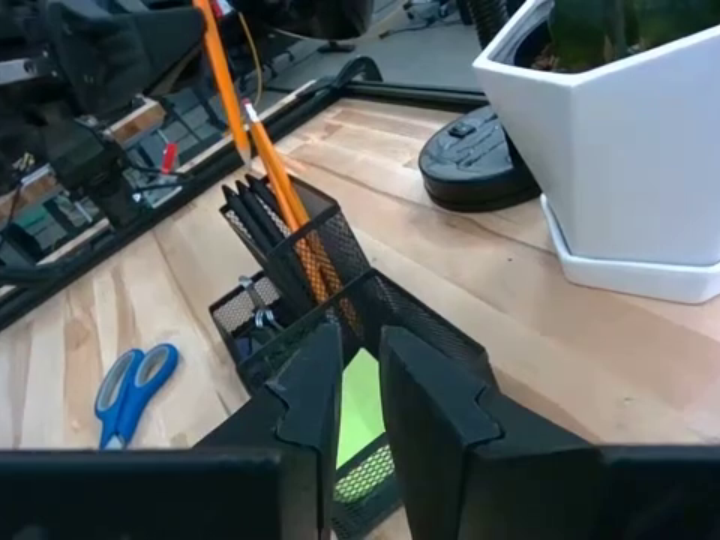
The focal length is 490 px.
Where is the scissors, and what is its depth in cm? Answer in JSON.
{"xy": [141, 369], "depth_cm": 41.4}
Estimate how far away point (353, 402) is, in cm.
29.9
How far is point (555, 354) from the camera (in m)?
0.26
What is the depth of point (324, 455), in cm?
6.1
